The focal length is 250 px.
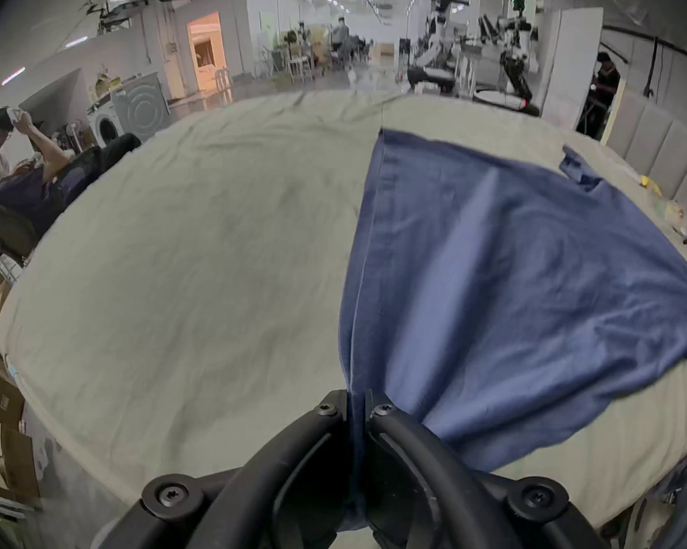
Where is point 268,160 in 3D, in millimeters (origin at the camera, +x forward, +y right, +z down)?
(382, -124, -188)

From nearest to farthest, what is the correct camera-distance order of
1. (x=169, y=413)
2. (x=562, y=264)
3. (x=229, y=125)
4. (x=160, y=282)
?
(x=169, y=413)
(x=562, y=264)
(x=160, y=282)
(x=229, y=125)

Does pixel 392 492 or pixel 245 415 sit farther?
pixel 245 415

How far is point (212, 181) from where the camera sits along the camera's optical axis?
0.356m

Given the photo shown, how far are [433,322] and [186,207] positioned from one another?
351 millimetres

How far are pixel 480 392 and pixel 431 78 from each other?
4030 mm

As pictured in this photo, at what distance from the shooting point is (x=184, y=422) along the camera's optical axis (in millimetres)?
140

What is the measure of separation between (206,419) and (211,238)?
0.195 meters

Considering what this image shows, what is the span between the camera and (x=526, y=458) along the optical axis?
0.351 ft

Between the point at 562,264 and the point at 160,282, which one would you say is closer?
the point at 562,264

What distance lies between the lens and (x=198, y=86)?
4799 millimetres

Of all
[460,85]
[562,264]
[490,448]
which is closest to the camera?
[490,448]

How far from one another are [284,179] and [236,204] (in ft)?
0.250

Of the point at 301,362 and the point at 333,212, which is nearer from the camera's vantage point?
the point at 301,362

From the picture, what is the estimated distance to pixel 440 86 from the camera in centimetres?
278.0

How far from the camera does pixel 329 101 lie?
65.5 cm

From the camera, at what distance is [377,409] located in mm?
85

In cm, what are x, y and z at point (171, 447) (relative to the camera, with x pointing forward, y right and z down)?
(12.7, -12.7, 12.3)

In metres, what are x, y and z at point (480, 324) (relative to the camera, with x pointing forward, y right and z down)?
(0.159, 0.096, 0.035)

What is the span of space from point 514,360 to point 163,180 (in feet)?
1.912

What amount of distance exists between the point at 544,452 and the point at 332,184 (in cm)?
35.1

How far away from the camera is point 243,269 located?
23.0cm

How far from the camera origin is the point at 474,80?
2.974m
